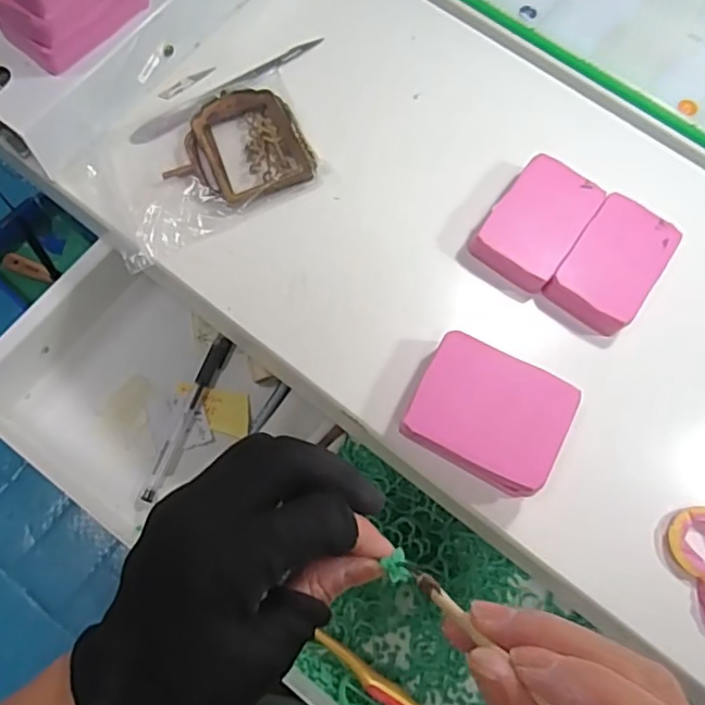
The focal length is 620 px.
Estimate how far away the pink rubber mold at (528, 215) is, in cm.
34.4
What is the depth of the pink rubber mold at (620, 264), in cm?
33.7
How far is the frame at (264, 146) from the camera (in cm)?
35.9
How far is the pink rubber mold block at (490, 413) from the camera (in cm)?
30.5
